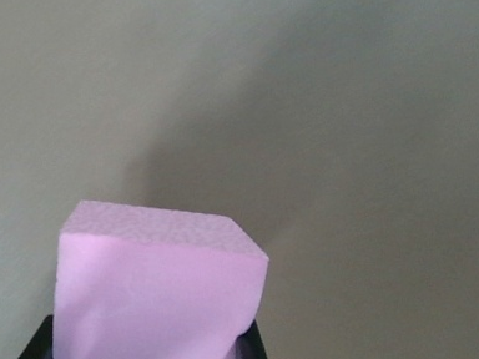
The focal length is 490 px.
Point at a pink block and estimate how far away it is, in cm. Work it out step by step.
Location: (160, 287)
Edges: (54, 322), (237, 335)
Apparent size = √((237 − 54)² + (335 − 322)²) = 183 px
True size ≈ 5.0 cm
Depth = focal length × true size ÷ apparent size = 490 × 5.0 ÷ 183 = 13.4 cm
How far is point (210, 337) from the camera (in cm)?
13.4
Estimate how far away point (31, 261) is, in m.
0.25
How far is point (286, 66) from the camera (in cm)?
25.7
